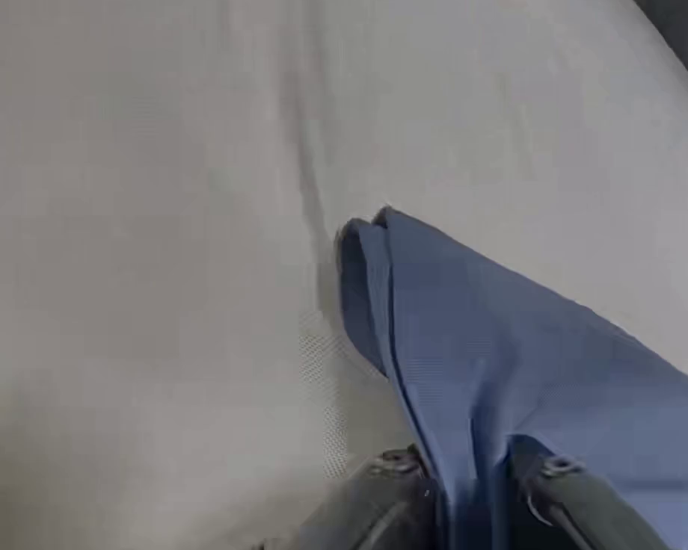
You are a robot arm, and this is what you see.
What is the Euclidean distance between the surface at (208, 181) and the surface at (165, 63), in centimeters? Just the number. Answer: 5.2
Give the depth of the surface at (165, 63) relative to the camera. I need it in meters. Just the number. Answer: 0.137
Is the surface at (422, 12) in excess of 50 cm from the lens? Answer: no
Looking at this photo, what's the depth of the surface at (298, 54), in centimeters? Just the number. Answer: 16.6
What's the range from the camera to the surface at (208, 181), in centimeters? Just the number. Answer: 13.1
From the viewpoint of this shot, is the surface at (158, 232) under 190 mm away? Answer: yes
